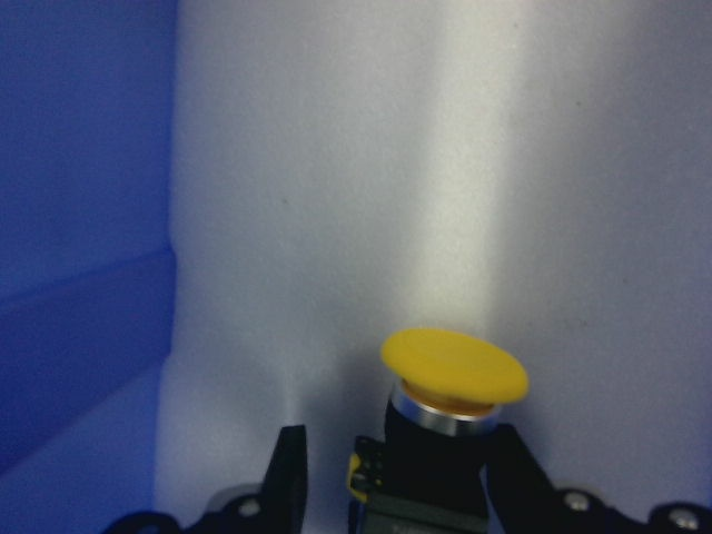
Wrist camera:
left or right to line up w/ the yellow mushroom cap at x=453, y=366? Right.
